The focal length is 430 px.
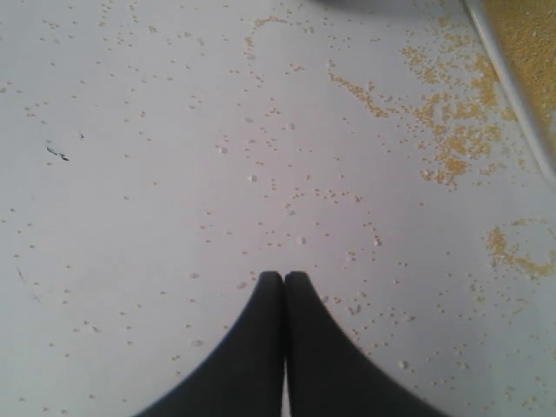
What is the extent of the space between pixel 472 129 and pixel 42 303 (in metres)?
0.292

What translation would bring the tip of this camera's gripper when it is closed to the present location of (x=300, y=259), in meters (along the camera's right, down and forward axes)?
(0.012, 0.011, 0.144)

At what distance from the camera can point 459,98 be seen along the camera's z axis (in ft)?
1.005

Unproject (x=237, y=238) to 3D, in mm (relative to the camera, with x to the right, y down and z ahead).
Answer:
(-24, 30, 259)

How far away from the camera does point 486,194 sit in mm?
296

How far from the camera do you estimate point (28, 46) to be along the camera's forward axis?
25.9 centimetres

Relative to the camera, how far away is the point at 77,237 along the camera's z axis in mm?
243

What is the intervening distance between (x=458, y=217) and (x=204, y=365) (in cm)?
25.3

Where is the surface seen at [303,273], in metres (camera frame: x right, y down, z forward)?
(0.016, 0.051, 0.262)

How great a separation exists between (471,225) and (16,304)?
0.912ft

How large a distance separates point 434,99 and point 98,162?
22.6 centimetres

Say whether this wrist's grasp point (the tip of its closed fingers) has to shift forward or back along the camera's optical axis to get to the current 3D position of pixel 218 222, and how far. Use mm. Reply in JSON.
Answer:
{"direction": "forward", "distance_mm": 139}

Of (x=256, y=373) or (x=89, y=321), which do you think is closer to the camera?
(x=256, y=373)

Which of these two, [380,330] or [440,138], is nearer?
[380,330]

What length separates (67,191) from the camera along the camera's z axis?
0.246 meters

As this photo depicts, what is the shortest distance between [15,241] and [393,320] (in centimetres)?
22.4

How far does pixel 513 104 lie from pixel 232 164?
8.18 inches

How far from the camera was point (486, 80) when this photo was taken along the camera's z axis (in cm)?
31.3

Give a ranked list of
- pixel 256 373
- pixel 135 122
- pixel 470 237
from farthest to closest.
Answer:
pixel 470 237, pixel 135 122, pixel 256 373

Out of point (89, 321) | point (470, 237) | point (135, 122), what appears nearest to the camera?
point (89, 321)

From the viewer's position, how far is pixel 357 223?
0.275 meters

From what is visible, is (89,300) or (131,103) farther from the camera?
(131,103)

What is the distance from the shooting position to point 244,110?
0.904 ft

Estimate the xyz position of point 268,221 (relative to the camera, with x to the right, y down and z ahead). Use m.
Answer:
(-0.005, 0.020, 0.264)

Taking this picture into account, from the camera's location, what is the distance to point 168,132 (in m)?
0.264

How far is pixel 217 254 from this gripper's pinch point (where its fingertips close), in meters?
0.140

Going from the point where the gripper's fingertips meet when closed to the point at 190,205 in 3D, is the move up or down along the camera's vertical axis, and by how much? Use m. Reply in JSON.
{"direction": "up", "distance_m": 0.022}
